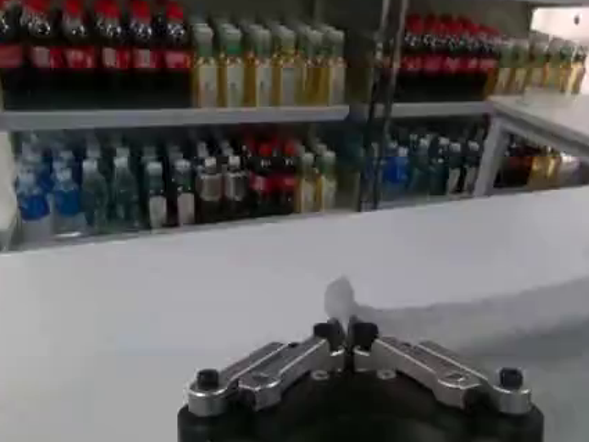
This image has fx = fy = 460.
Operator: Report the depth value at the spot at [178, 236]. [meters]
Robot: 0.498
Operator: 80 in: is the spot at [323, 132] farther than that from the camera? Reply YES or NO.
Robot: NO.
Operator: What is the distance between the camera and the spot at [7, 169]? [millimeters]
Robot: 1183
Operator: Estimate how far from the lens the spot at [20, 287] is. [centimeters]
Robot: 40.9
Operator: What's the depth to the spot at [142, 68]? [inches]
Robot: 43.0
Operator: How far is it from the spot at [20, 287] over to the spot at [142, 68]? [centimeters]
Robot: 81.0
